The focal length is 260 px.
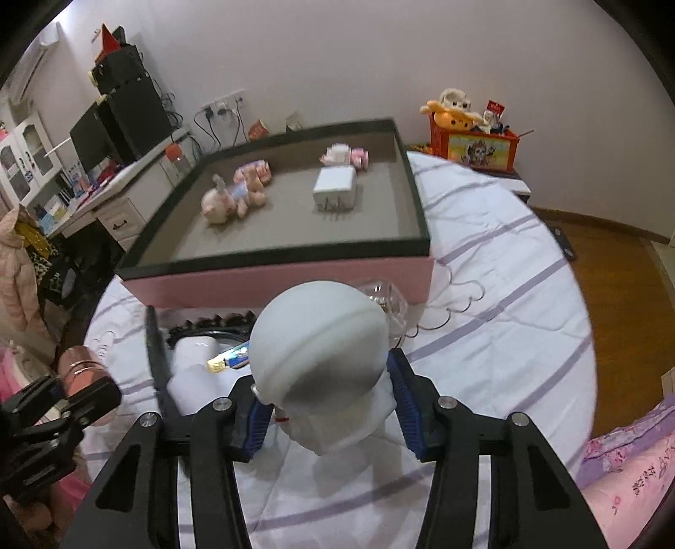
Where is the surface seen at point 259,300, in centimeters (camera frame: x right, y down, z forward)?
(-5.5, 0.8, 19.2)

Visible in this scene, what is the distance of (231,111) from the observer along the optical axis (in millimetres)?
915

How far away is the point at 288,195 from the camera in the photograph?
291 mm

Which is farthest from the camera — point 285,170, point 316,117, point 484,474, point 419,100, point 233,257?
point 316,117

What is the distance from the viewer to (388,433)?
0.129m

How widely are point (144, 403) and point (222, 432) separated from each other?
0.554 ft

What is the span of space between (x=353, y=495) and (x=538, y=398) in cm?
12.7

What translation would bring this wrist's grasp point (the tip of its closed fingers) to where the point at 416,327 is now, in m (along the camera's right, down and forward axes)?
(0.055, -0.011, 0.038)

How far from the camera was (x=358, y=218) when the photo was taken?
24.0 centimetres

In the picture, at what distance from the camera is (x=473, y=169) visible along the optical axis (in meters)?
0.805

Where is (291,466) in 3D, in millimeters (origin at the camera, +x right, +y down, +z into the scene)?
(-24, 104, 127)

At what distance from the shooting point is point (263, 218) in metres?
0.271

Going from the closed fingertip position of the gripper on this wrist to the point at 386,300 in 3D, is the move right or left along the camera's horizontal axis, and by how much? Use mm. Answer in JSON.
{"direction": "right", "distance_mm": 30}

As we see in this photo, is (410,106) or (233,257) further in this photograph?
(410,106)

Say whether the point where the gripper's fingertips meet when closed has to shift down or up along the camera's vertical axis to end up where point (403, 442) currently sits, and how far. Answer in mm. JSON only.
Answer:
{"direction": "down", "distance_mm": 49}

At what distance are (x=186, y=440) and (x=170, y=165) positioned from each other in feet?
4.008

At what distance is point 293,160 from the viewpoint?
32.4cm

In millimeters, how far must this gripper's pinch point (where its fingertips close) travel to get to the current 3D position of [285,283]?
68

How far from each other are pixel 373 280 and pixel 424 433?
10.6 centimetres

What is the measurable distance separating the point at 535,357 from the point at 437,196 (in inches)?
7.16

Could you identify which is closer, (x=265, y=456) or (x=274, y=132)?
(x=265, y=456)

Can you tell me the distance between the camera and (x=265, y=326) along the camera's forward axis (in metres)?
0.078

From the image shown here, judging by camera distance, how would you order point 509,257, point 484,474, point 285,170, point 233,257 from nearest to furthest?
1. point 484,474
2. point 233,257
3. point 509,257
4. point 285,170

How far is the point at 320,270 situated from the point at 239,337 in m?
0.080

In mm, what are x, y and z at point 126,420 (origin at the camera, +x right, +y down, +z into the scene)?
(-182, 116, 153)

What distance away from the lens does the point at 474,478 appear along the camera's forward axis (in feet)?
0.145
